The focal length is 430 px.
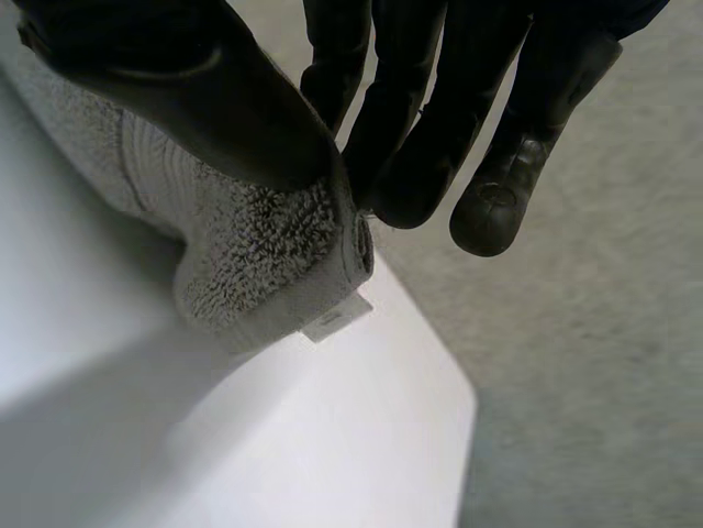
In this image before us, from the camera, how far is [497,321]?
73.7 centimetres

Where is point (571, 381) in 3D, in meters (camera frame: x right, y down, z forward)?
(0.373, 0.201, 0.716)

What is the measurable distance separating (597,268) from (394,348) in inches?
13.22

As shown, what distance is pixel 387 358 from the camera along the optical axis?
597 mm

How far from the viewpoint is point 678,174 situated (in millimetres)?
596

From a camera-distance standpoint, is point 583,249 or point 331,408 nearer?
point 331,408

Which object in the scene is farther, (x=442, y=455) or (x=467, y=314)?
(x=467, y=314)

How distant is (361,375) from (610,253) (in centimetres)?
42.5

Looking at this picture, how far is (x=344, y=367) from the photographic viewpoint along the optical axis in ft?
1.684

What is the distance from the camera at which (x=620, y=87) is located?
59.6cm

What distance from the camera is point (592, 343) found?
0.690m

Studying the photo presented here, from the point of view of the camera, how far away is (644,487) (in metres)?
0.717

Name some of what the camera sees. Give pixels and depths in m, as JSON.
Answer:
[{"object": "table", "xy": [352, 440], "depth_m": 0.452}]

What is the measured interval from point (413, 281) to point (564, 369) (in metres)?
0.288

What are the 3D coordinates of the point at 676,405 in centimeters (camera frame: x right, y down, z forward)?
(51.1, 22.5, 66.6)

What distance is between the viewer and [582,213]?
0.650m

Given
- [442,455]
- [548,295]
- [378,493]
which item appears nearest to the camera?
[378,493]

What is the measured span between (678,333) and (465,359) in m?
0.321
